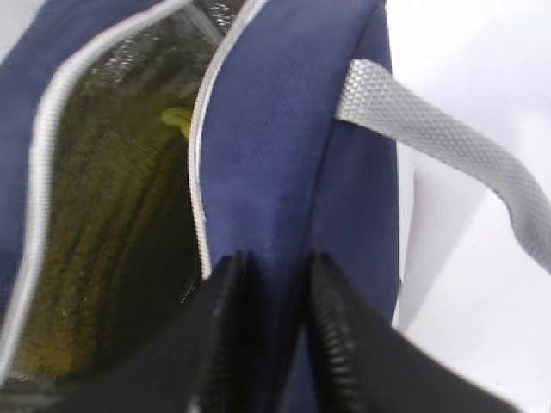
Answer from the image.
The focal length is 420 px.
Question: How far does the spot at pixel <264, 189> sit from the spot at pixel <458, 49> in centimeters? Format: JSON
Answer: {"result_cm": 28.3}

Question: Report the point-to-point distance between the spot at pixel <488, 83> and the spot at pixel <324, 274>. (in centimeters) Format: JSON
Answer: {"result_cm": 26.8}

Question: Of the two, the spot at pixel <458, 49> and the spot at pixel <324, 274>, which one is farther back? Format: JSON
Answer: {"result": "spot at pixel <458, 49>"}

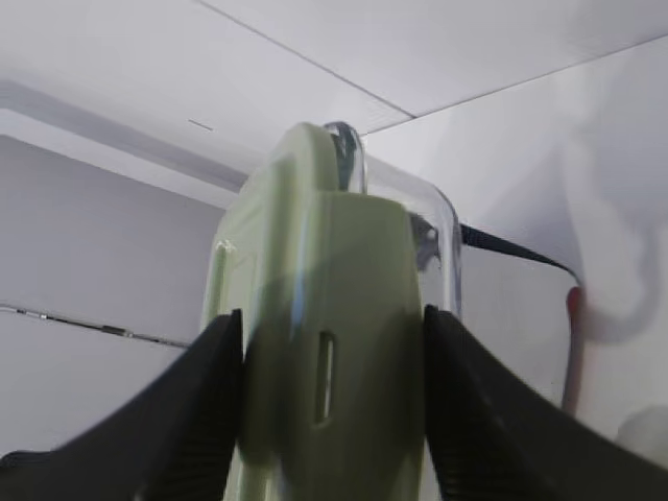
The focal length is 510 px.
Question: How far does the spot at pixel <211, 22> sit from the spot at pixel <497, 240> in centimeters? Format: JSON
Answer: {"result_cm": 36.7}

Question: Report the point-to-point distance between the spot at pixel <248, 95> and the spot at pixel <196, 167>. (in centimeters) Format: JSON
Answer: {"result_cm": 50.2}

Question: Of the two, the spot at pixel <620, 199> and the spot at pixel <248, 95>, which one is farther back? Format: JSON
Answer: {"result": "spot at pixel <248, 95>"}

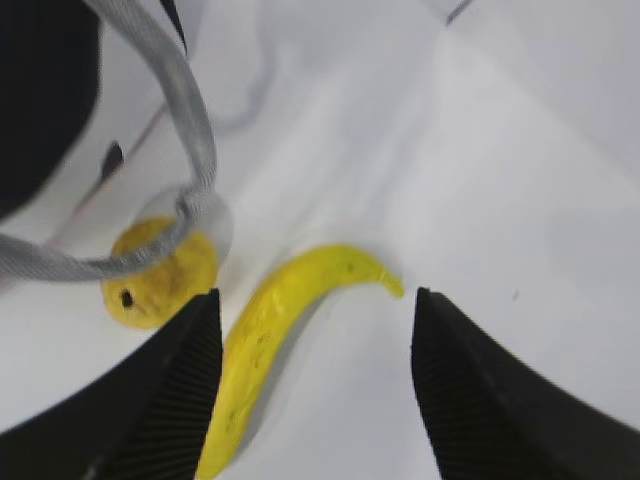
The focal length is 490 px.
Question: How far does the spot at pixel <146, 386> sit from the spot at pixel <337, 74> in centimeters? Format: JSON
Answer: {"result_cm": 42.1}

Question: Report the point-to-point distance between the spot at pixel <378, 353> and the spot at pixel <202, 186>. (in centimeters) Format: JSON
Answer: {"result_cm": 20.2}

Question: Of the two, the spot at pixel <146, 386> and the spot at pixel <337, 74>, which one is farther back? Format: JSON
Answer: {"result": "spot at pixel <337, 74>"}

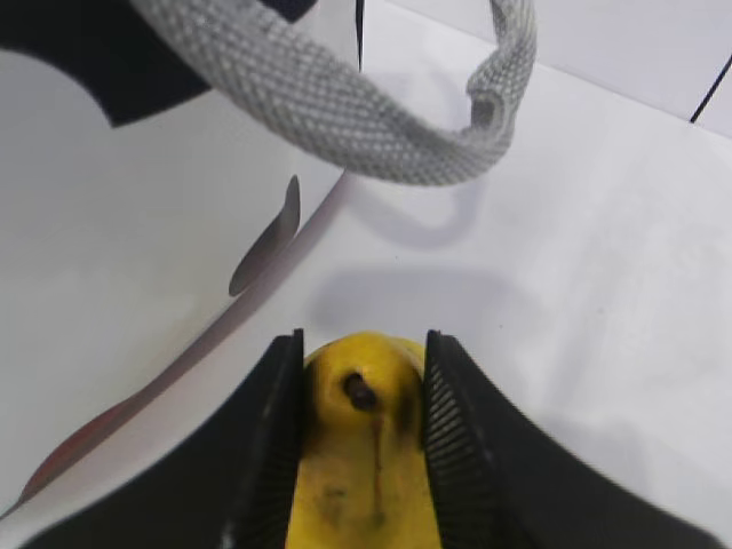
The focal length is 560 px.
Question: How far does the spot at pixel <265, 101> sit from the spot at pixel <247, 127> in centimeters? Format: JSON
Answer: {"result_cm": 7.2}

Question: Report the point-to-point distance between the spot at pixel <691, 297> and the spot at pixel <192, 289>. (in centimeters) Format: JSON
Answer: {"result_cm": 22.6}

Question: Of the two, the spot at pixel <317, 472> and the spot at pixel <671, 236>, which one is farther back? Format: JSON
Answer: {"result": "spot at pixel <671, 236>"}

